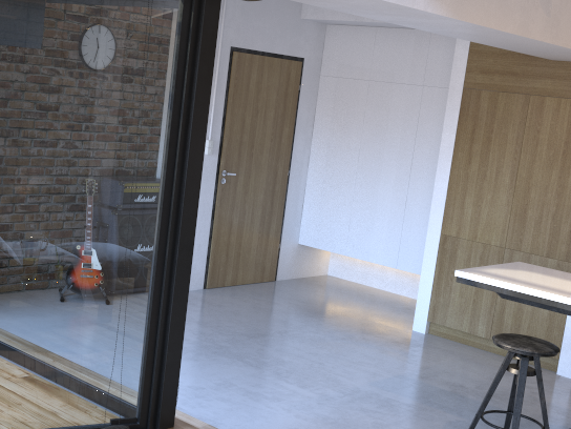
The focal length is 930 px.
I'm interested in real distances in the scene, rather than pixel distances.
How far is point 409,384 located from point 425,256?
1.65 meters

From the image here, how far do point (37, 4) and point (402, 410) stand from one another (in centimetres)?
331

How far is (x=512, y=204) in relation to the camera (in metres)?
7.15

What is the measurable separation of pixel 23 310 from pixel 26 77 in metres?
0.97

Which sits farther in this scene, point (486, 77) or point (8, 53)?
point (486, 77)

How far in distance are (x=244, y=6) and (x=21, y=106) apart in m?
4.54

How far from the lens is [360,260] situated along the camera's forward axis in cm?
938

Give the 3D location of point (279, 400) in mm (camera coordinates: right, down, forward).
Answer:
(-35, 1107, 5547)

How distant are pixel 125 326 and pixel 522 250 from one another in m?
3.89

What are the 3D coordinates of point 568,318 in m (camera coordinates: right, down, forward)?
(2.05, 0.75, 6.90)

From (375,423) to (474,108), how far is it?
9.73 feet

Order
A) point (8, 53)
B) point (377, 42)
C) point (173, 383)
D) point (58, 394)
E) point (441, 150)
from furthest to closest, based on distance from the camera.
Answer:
point (377, 42) → point (441, 150) → point (173, 383) → point (58, 394) → point (8, 53)

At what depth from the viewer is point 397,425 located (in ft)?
17.7

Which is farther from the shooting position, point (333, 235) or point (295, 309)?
point (333, 235)

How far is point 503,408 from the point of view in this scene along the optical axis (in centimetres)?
598

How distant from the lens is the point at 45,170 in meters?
3.80

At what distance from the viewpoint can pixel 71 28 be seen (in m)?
3.76

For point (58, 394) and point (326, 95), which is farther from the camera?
point (326, 95)

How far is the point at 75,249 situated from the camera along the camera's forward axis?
3938 millimetres

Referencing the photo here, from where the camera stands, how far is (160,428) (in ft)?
14.0

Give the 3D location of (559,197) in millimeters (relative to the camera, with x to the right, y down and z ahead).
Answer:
(1990, -124, 6922)

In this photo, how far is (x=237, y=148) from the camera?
27.0 ft

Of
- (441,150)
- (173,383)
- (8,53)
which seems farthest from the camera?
(441,150)
